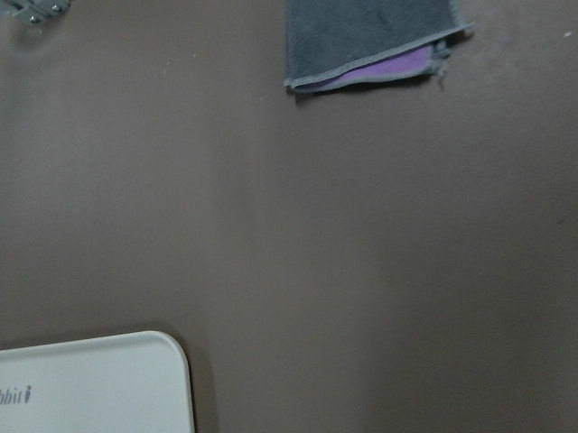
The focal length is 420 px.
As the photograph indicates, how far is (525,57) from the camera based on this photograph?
25.9cm

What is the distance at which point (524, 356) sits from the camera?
0.246 metres

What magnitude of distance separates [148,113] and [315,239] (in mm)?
195

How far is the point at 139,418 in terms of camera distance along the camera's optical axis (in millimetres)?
338

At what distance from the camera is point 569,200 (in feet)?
0.800

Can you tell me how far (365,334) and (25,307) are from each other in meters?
0.337

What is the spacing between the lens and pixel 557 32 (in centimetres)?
25.3

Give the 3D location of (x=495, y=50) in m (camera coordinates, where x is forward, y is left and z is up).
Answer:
(0.266, -0.132, 0.105)

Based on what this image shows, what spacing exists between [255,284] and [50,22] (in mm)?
362

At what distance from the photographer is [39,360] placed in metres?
0.385

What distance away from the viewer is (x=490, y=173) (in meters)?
0.262

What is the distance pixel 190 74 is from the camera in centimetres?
35.9

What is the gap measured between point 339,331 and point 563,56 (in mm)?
224

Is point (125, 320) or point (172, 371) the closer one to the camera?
point (172, 371)

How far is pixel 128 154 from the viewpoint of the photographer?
1.240 feet

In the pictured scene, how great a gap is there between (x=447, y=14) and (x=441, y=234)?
143mm

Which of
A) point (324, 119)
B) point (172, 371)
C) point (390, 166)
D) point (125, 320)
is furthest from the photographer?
point (125, 320)

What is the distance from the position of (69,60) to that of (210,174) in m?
0.214

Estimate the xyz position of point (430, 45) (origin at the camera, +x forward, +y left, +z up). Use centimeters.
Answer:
(27.7, -9.4, 11.3)

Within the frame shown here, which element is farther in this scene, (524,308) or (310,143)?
(310,143)

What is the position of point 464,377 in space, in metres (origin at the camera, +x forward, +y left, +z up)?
(0.257, -0.108, -0.101)

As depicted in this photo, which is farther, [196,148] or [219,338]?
[196,148]

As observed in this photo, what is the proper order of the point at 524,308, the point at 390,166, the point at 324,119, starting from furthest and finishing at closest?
the point at 324,119, the point at 390,166, the point at 524,308
